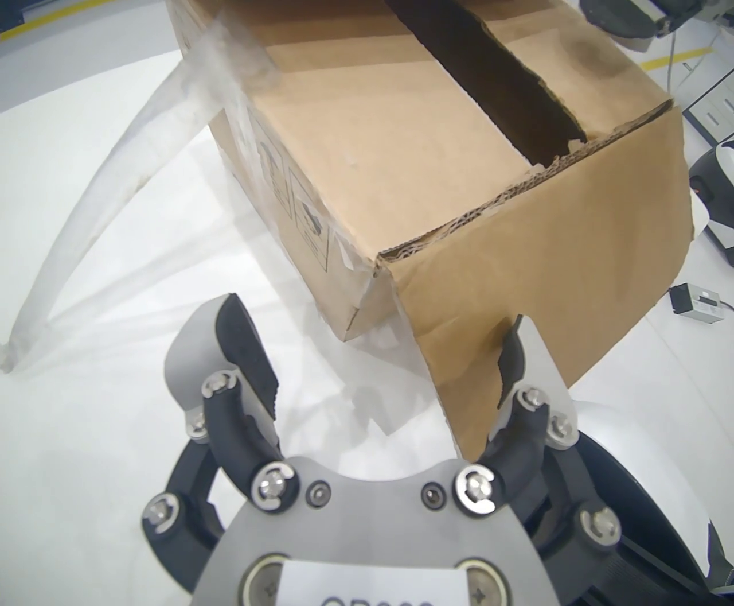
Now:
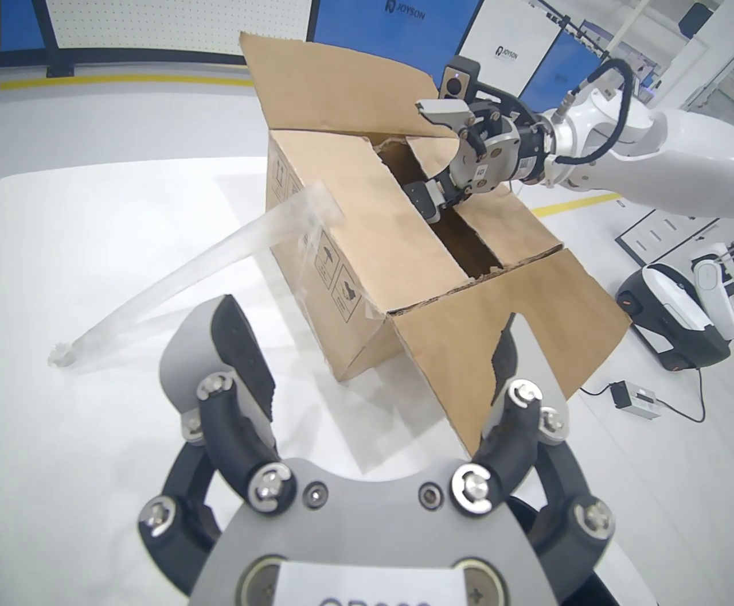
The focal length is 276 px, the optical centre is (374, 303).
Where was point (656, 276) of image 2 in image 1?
[731, 156]
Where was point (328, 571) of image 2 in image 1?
on the gripper
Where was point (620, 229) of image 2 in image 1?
[687, 100]
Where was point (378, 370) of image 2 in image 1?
[395, 319]
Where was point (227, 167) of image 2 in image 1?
[161, 63]
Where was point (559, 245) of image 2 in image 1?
[668, 102]
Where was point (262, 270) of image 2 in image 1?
[224, 201]
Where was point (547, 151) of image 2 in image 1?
out of view
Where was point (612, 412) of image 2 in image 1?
[669, 318]
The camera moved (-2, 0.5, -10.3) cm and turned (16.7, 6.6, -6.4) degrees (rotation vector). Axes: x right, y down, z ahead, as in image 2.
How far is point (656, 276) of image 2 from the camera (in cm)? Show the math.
Same point in image 1: (731, 156)
Lens distortion: too large to triangulate
Depth by eye ~ 162.3 cm
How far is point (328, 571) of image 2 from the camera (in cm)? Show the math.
Same point in image 1: it moves with the camera, so can't triangulate
Depth by eye ~ 5.0 cm
